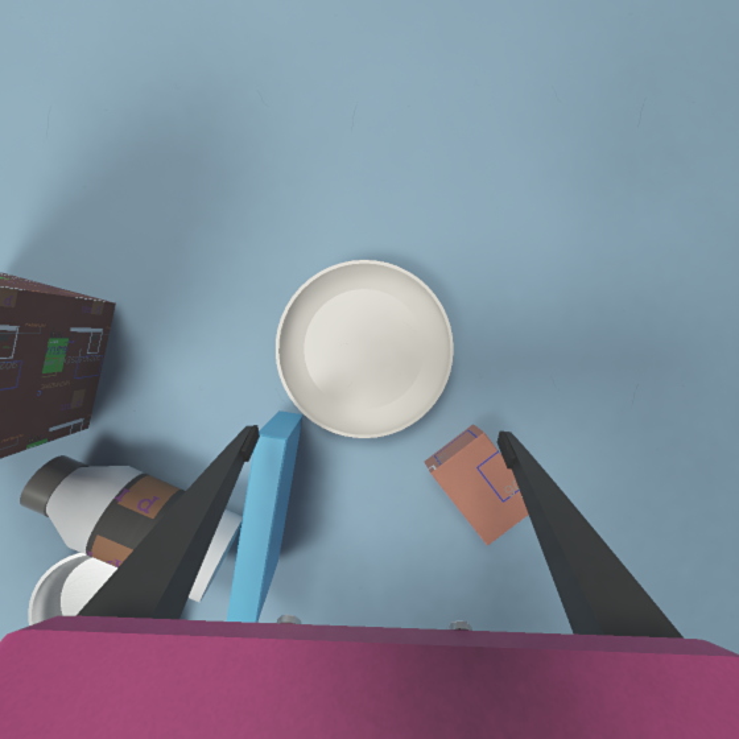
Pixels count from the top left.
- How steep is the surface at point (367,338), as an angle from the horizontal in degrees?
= 0
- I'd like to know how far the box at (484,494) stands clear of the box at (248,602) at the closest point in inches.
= 3.2
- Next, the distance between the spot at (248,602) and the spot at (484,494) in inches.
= 5.4
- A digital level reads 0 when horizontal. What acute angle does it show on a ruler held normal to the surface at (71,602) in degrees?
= 90
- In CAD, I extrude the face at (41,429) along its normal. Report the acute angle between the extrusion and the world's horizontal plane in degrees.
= 0
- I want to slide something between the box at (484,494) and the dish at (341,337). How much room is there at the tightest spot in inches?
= 1.1
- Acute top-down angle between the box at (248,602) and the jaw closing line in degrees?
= 81
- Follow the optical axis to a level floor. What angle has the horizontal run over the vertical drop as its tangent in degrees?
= 6
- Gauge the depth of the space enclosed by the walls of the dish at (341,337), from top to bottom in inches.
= 0.6
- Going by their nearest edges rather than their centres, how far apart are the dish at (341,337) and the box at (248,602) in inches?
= 0.2
